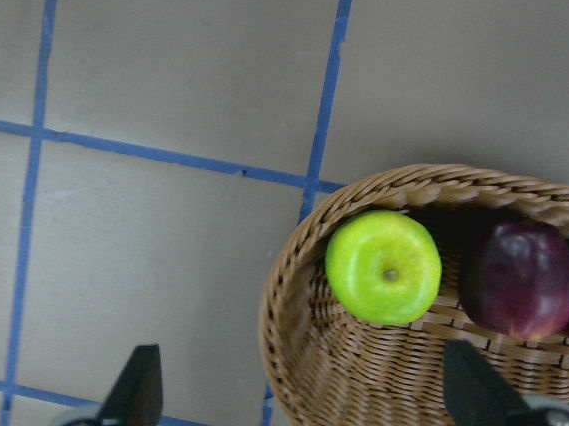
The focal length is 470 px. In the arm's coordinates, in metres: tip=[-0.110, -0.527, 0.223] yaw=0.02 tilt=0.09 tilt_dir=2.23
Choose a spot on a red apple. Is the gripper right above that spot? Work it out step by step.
Red apple: at (517, 278)
Going straight down, the gripper lands at: (295, 258)
Offset right in the picture ≈ 0.149 m
Offset up in the picture ≈ -0.014 m
Picture right, in the arm's axes = (cos(yaw), sin(yaw)) = (cos(0.02), sin(0.02)) = (1.000, 0.020)
Picture up, in the arm's axes = (-sin(yaw), cos(yaw)) = (-0.020, 1.000)
Move = offset right * picture right + offset up * picture up = 0.149 * (1.000, 0.020) + (-0.014) * (-0.020, 1.000) = (0.149, -0.011) m
Target = tip + move = (-0.110, -0.527) + (0.149, -0.011) = (0.039, -0.538) m
Distance to move = sqrt(0.149^2 + (-0.011)^2) = 0.149 m
Lined up (within 0.02 m)? 0.149 >= 0.02, so no
